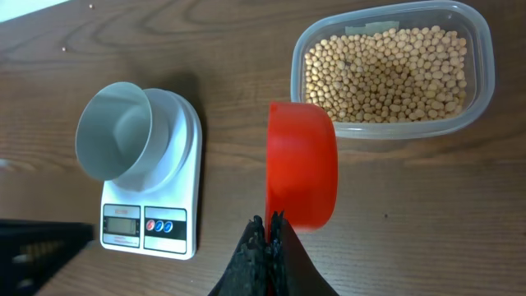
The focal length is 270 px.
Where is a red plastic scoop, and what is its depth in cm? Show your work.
Position in the image: (302, 154)
Edges: (301, 230), (303, 103)
Apparent size = √((303 − 301)² + (230 − 103)²) = 127 px
Actual size ≈ 5.5 cm
Depth = focal length × actual size / apparent size = 270 × 5.5 / 127 = 11.7 cm
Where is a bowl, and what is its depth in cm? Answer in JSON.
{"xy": [449, 15], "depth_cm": 22.6}
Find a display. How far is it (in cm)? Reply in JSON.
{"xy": [121, 225], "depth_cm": 36.2}
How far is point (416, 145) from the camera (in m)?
0.275
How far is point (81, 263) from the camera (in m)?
0.397
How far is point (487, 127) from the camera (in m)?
0.257
